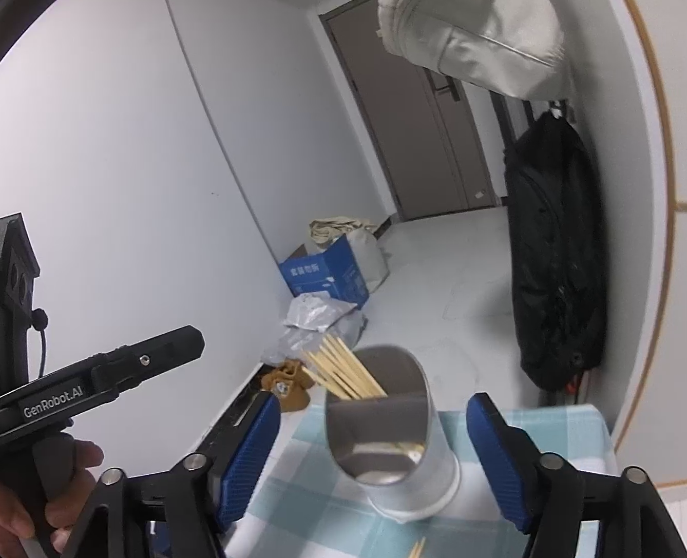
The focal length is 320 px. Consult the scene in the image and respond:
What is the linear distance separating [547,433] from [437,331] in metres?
0.955

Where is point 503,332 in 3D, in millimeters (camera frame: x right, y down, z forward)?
(591, 192, 1054)

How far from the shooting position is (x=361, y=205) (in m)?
2.373

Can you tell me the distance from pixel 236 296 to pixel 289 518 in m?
1.116

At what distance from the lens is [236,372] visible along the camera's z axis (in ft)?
4.180

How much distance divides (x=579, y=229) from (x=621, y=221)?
7.0 centimetres

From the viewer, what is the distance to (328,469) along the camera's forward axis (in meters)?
0.381

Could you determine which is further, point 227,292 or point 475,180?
point 475,180

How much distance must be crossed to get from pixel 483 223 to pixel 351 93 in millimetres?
1478

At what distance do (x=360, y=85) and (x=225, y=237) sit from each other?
1.785m

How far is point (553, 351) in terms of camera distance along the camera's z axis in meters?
0.411

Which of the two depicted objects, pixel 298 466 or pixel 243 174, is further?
pixel 243 174

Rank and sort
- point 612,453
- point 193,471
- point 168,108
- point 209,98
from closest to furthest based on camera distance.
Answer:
1. point 193,471
2. point 612,453
3. point 168,108
4. point 209,98

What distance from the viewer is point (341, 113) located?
7.396ft

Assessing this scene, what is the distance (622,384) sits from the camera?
266mm

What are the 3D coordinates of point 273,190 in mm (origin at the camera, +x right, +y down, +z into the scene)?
(-373, -471, 1613)

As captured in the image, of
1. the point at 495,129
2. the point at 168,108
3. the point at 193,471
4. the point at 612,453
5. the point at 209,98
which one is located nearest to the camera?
the point at 193,471

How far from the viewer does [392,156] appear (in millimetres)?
2474

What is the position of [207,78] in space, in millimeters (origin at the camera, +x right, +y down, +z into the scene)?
(-703, -1018, 1250)

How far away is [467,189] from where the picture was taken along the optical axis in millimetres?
2339

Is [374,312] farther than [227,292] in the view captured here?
Yes

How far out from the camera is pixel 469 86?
1877mm

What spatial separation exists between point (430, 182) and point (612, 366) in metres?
2.339
